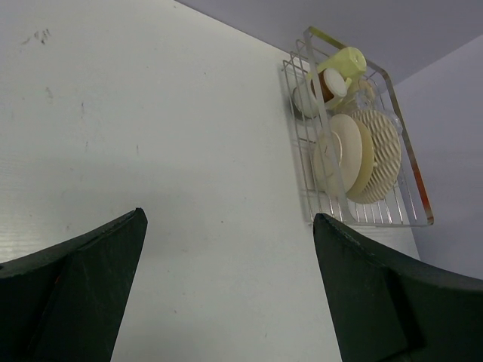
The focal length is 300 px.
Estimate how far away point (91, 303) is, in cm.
9.7
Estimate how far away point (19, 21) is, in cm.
37.0
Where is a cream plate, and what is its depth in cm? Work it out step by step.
Location: (381, 128)
Endpoints: (376, 110), (376, 201)
Span in pixels = 201 - 110 = 91 px
True span: about 16.2 cm
Depth = focal length * true span / span in pixels = 300 * 16.2 / 91 = 53.4 cm
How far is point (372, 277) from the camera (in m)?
0.084
